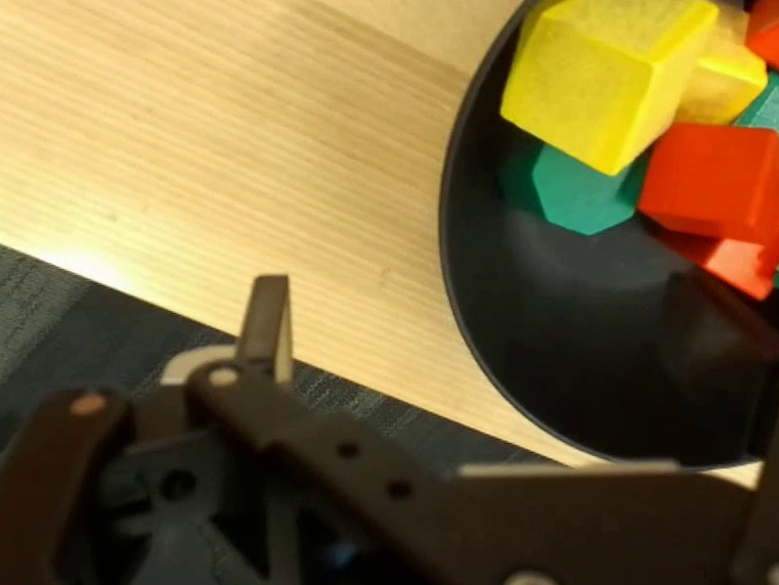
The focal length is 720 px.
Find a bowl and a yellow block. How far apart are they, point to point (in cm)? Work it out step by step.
Bowl: pixel (551, 289), depth ≈ 26.1 cm
Yellow block: pixel (613, 36), depth ≈ 17.5 cm
Difference across the image ≈ 6.4 cm
Depth difference = 26.1 - 17.5 = 8.6 cm
Total distance = √(difference across the image² + depth difference²) = √(6.4² + 8.6²) = 10.7 cm
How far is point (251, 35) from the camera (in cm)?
25.3
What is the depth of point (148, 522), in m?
0.111
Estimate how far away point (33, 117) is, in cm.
25.9
